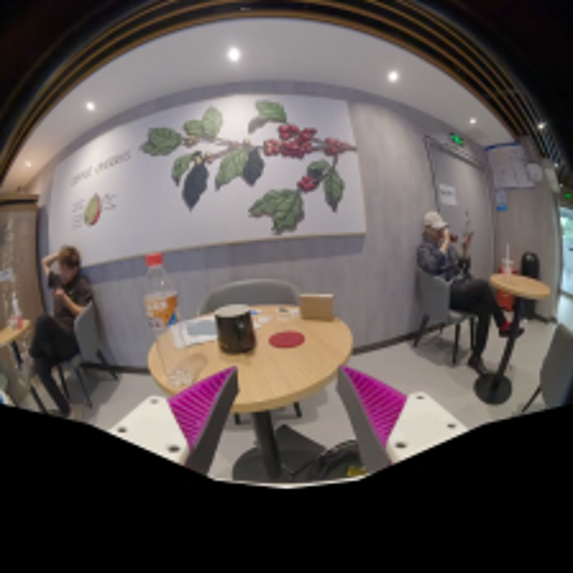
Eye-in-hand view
Measure point (420,185) to point (111,218), straight line.
A) 12.4 feet
B) 17.5 feet
C) 8.8 feet
C) 8.8 feet
Looking at this photo, what's the depth of point (111,218)?
A) 2.0 feet
B) 8.8 feet
C) 1.0 feet
D) 4.2 feet
D) 4.2 feet
How far is point (295,213) from me, looking through this camera?
A) 3.3 feet
B) 11.1 feet
C) 7.4 feet
D) 5.0 feet
D) 5.0 feet
Camera distance of point (425,218)?
A) 22.2 feet
B) 10.6 feet
C) 2.4 feet
D) 5.1 feet
D) 5.1 feet
State how much farther from the camera point (251,471) is than point (154,298).
A) 0.7 feet
B) 1.4 feet
B) 1.4 feet
What depth would a depth sensor at the camera report for point (144,131)?
A) 2.1 feet
B) 7.2 feet
C) 1.1 feet
D) 3.9 feet
D) 3.9 feet
Give the depth of point (420,185) relative to the camera.
A) 12.0 feet
B) 26.4 feet
C) 5.5 feet
C) 5.5 feet
